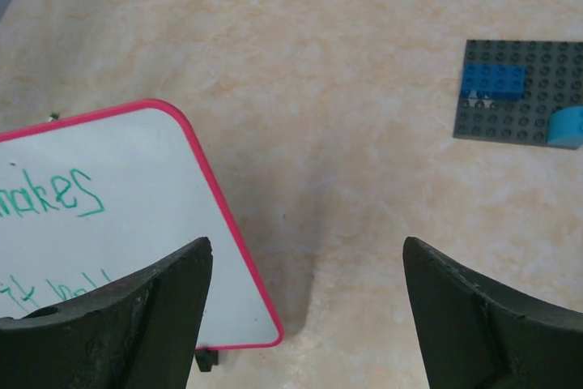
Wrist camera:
Could you work out how far sideways the hand needs to shift to line up with the whiteboard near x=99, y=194 (centimetres)? Round it.
left: 18 cm

How far does the hand have to reach forward to get level with the whiteboard (centimetres)? Round it.
11 cm

